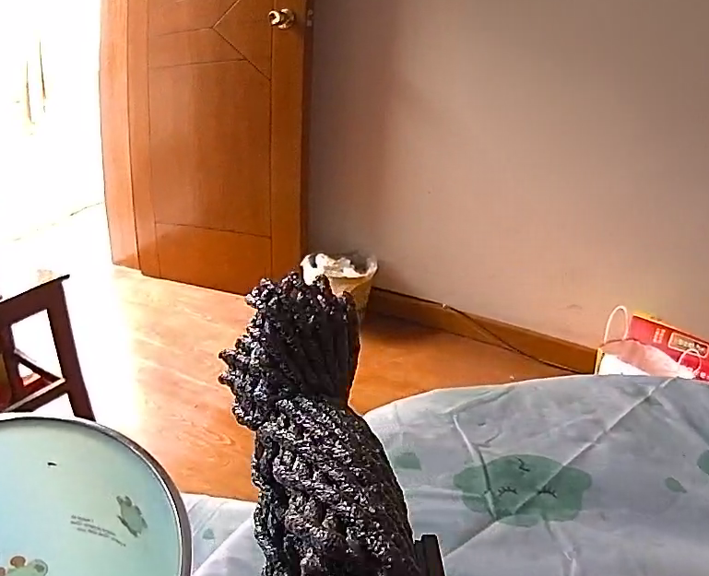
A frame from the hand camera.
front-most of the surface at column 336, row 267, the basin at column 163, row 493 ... basin at column 163, row 493
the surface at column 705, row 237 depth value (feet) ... 4
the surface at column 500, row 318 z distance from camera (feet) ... 6
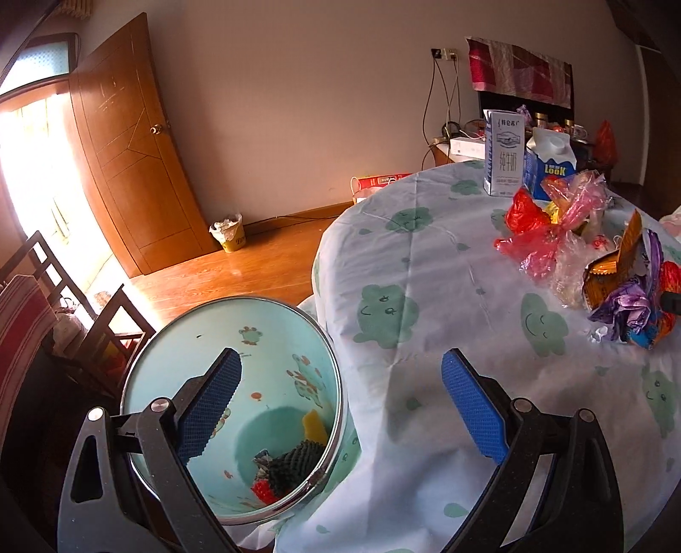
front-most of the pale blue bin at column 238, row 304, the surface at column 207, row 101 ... pale blue bin at column 238, row 304
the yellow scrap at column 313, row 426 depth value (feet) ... 1
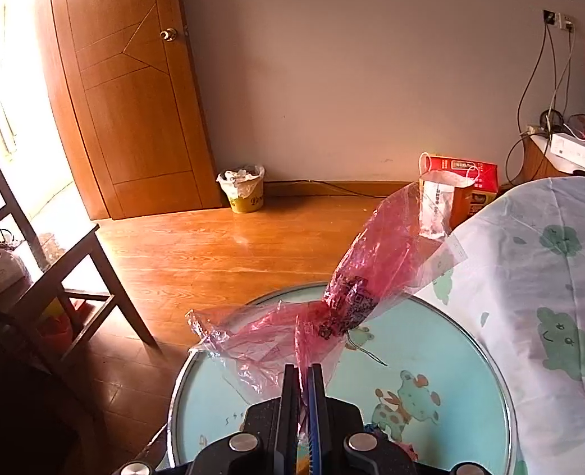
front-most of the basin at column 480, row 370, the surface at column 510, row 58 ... basin at column 480, row 370
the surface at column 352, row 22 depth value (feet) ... 4
